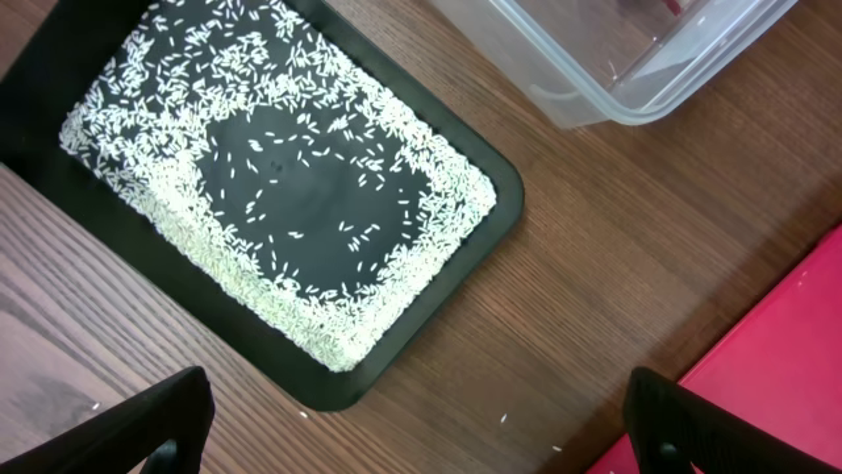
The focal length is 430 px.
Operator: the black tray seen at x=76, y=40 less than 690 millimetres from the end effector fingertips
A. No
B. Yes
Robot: B
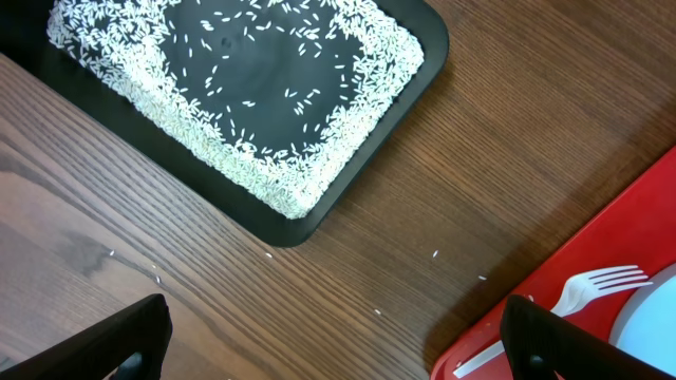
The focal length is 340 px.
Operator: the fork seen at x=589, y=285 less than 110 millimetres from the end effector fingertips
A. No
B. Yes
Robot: A
